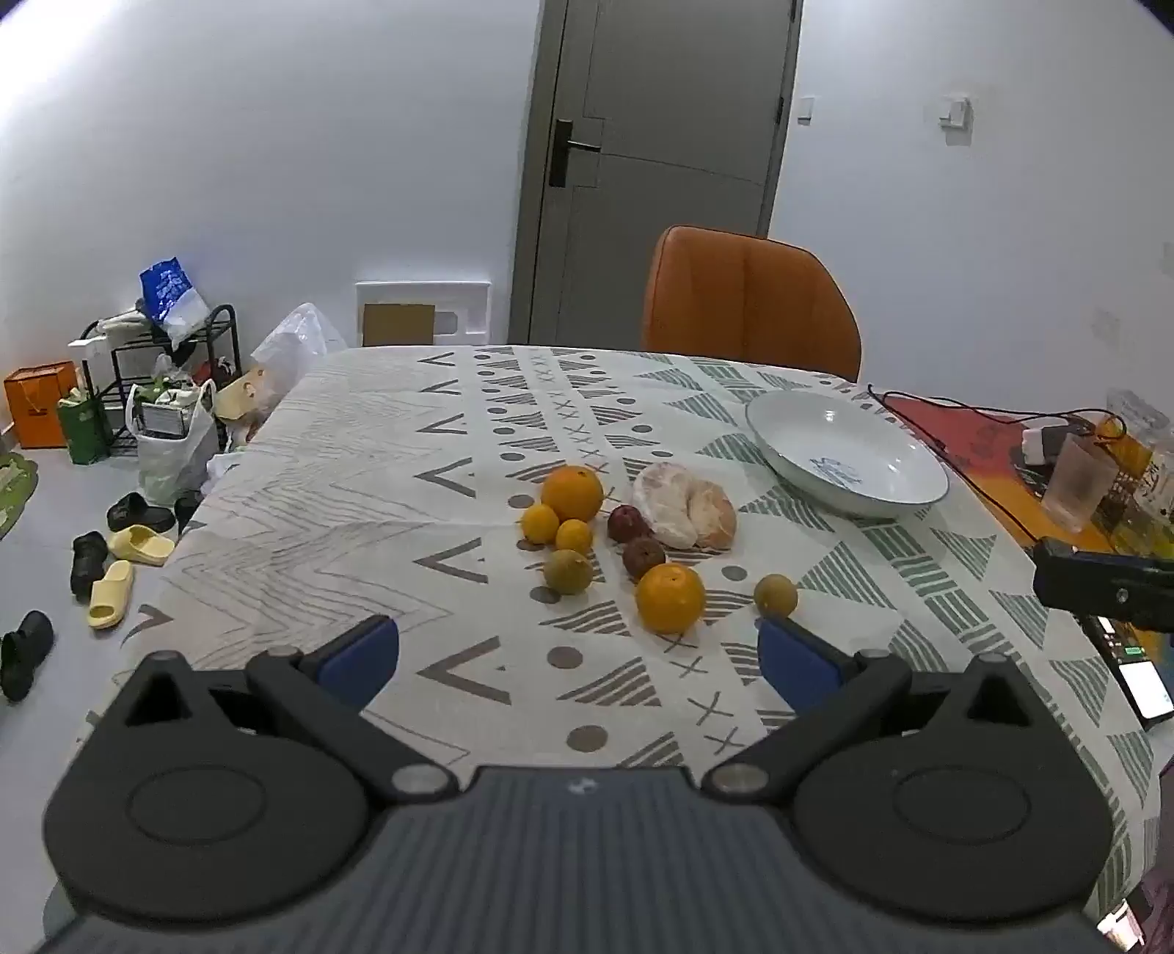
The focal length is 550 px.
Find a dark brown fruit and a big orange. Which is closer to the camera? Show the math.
Dark brown fruit: pixel (642, 555), depth ~ 31.9 cm
Big orange: pixel (670, 594), depth ~ 27.9 cm
Compare the depths: 27.9 < 31.9
Closer to the camera: big orange
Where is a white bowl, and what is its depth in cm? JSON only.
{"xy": [837, 452], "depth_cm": 50.1}
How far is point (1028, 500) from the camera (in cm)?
51.1
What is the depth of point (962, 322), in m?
0.96
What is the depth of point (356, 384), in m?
0.51
